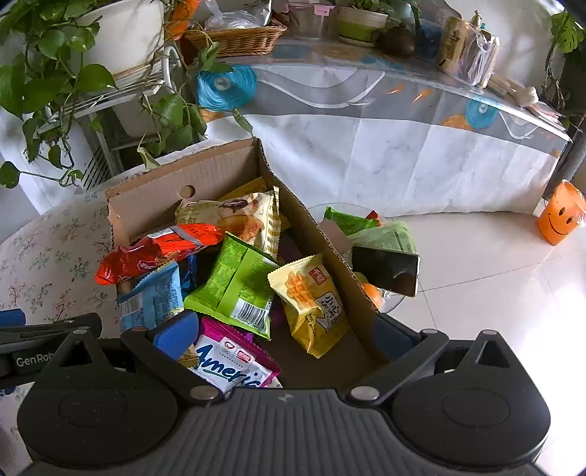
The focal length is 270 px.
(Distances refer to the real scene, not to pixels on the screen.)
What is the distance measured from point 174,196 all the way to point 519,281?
947mm

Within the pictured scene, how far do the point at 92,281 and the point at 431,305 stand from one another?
0.68 m

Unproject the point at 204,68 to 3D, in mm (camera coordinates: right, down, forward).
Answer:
(-126, -285, 345)

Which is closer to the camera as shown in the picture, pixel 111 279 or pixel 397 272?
pixel 111 279

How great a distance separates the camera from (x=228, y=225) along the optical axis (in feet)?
0.83

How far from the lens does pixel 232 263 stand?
0.22 metres

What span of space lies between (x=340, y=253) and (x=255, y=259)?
31.6 centimetres

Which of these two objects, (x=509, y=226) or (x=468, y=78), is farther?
(x=509, y=226)

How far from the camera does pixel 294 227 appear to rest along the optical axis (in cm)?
28.9

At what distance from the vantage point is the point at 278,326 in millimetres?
237

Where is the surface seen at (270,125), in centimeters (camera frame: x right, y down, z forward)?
(-2.7, -23.5, 47.5)

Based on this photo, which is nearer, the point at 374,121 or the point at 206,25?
the point at 206,25

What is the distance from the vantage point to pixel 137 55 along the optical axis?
0.29 meters

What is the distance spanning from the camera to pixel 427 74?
0.43 m

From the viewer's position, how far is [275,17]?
49.3 cm

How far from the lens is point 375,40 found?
0.51 m

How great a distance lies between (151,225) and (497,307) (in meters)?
0.83

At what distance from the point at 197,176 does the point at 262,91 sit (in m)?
0.23

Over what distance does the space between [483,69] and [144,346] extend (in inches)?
30.96

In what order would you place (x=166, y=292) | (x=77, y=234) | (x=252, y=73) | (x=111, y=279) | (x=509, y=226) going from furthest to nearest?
(x=509, y=226), (x=252, y=73), (x=77, y=234), (x=111, y=279), (x=166, y=292)

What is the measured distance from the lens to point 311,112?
45.9 centimetres

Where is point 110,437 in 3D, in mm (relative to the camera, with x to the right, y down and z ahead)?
(-34, 36, 35)

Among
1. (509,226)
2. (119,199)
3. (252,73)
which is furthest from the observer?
(509,226)
